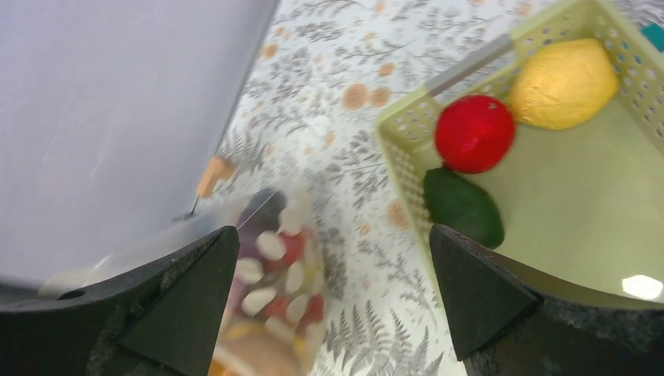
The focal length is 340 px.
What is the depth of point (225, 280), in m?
0.134
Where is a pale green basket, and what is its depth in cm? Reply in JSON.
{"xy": [575, 183], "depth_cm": 30.7}
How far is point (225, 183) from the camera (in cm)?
58.7
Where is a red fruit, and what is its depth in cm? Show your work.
Position in the image: (476, 128)
Endpoints: (458, 100), (491, 167)
Span in the image = √((491 − 458)² + (167 − 100)²) = 75 px
Actual span ≈ 7.0 cm
Depth = focal length × actual span ÷ span in the image = 340 × 7.0 ÷ 75 = 31.7 cm
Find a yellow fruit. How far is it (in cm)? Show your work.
Position in the image: (565, 85)
Endpoints: (543, 47), (578, 123)
Span in the image = √((578 − 543)² + (123 − 47)²) = 84 px
Actual span ≈ 7.1 cm
Depth = focal length × actual span ÷ span in the image = 340 × 7.1 ÷ 84 = 28.7 cm
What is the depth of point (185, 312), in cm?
9.8
